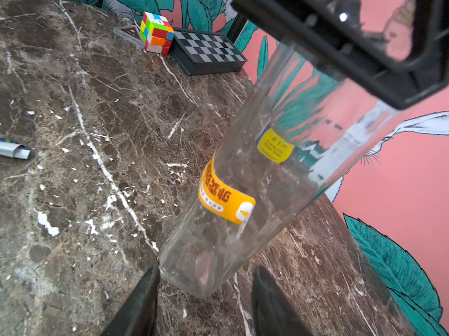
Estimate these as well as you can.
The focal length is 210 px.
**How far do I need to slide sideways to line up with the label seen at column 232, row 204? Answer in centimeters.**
right 1.4 cm

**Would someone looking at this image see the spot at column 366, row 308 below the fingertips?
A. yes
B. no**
A. yes

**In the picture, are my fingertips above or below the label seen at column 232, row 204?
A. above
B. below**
B. below

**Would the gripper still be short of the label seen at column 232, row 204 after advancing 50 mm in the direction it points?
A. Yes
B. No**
B. No

